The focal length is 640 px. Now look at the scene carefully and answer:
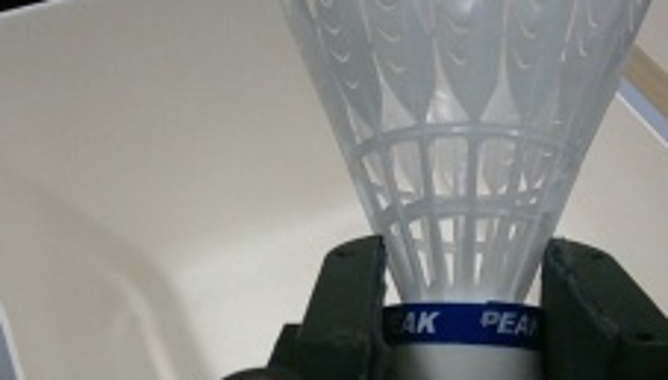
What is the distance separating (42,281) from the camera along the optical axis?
0.242 meters

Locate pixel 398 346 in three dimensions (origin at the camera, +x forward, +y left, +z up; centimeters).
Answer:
(8.4, -0.9, -2.1)

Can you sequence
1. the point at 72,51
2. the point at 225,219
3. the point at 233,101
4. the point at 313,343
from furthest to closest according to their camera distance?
the point at 225,219
the point at 233,101
the point at 72,51
the point at 313,343

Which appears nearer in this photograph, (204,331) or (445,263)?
(445,263)

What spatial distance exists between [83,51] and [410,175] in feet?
0.545

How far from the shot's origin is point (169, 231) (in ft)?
0.980

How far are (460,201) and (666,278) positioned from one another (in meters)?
0.224

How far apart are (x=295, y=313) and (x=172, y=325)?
5.6 centimetres

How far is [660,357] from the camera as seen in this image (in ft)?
0.213

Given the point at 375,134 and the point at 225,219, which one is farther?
the point at 225,219

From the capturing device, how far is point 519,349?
0.081 m

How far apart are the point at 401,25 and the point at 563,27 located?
0.021m

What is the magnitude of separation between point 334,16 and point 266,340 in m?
0.228

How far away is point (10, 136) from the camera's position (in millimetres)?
225

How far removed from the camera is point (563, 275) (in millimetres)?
83

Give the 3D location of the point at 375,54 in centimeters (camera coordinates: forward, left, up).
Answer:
(8.6, -0.6, 1.8)

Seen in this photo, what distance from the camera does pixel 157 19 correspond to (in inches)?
8.84

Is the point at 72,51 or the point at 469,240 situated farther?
the point at 72,51

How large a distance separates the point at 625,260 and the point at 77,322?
0.240 m

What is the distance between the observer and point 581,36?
0.269 feet

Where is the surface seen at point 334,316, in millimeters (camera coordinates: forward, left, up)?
(76, 0, -15)

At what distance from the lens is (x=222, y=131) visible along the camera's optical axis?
0.893 feet

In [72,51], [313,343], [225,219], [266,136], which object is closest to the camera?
[313,343]
